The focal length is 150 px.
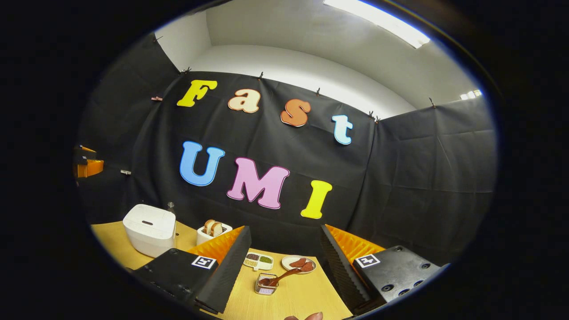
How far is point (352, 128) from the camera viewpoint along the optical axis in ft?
3.896

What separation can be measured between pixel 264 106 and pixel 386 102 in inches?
80.54

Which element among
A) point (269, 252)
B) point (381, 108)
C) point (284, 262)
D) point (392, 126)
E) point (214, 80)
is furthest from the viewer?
point (381, 108)

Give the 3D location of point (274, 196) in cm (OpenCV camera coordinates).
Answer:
(-7.1, 24.1, 90.4)

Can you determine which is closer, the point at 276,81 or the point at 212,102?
the point at 212,102

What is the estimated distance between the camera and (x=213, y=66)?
34.31 inches

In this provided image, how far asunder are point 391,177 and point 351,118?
0.750 m

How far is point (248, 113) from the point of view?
991mm

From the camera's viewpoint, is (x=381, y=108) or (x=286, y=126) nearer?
(x=286, y=126)

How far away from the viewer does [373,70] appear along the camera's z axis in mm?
1615

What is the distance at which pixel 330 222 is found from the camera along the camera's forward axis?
36.84 inches

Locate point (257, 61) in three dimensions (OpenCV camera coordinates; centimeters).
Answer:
(-28.5, -118.7, 108.1)

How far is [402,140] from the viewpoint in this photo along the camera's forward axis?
0.852m

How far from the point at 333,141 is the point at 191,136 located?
1.071 m

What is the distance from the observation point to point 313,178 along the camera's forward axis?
976 mm

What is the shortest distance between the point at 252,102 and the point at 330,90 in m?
1.067

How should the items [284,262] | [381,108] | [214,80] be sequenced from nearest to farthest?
[284,262] < [214,80] < [381,108]

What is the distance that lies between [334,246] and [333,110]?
4.450 feet

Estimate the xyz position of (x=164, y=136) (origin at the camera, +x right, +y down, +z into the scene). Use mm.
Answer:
(-850, -214, 718)

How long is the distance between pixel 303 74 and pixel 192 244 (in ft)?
6.569

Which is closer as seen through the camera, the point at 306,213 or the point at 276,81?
the point at 306,213

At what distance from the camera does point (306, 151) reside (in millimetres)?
1015

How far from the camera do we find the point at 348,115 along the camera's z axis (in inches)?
48.74
